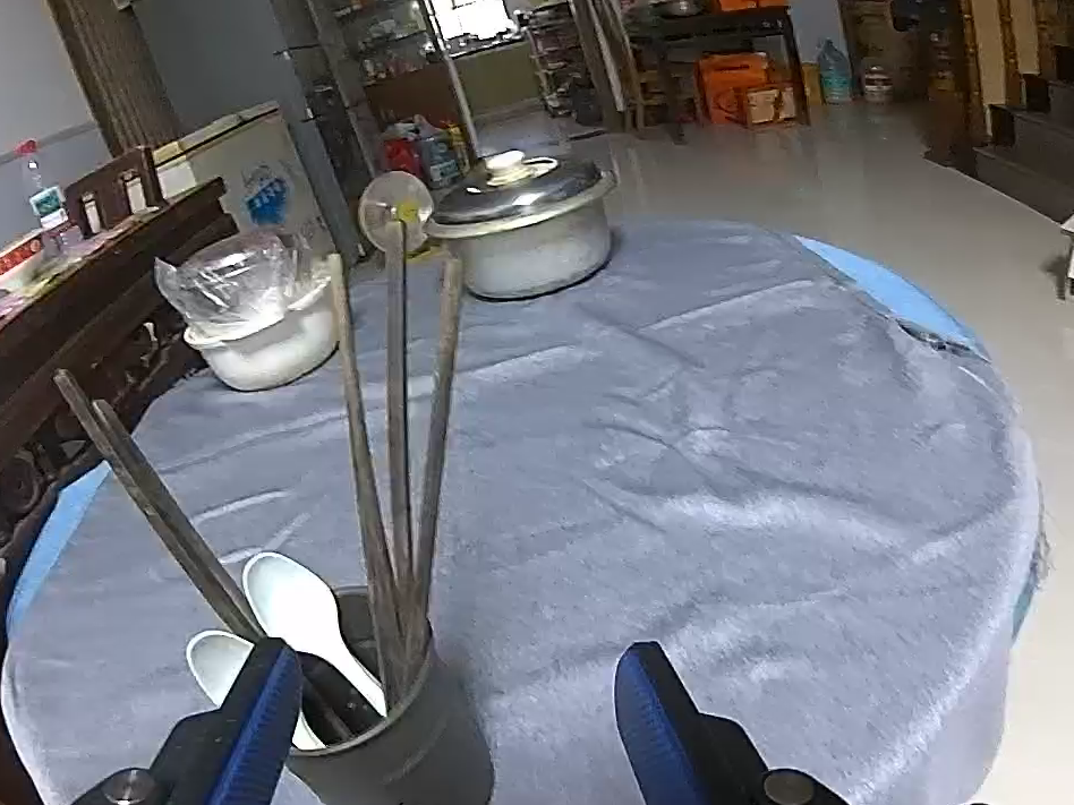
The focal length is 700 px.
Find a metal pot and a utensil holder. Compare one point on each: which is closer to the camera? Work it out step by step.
Metal pot: at (525, 224), depth ≈ 65.4 cm
Utensil holder: at (411, 787), depth ≈ 24.4 cm
Compare the depths: 24.4 < 65.4
Closer to the camera: utensil holder
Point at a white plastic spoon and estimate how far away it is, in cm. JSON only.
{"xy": [298, 608], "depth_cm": 26.9}
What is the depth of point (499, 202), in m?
0.680
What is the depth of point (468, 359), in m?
0.649
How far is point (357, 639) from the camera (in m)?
0.284
